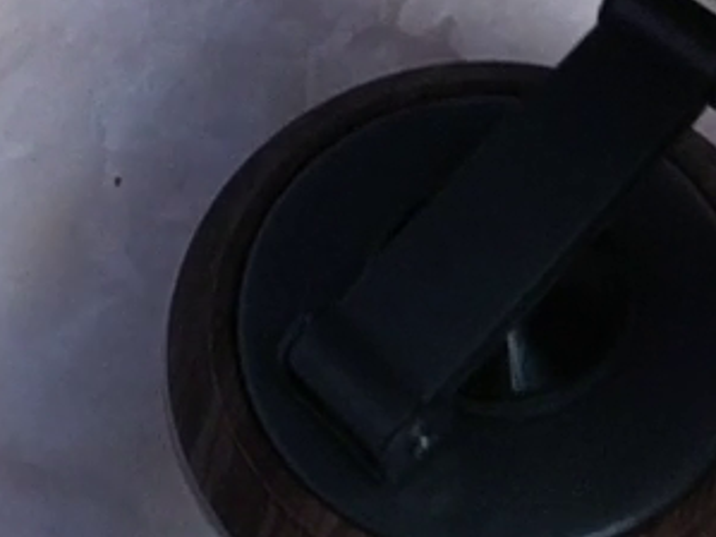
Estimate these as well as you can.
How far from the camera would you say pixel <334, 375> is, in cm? around 9.3 cm
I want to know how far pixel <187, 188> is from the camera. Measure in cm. around 13.9 cm
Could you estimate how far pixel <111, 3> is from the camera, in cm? around 16.5 cm
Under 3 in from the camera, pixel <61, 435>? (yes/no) no
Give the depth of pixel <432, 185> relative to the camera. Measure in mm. around 119 mm
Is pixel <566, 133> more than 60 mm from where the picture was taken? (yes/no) yes
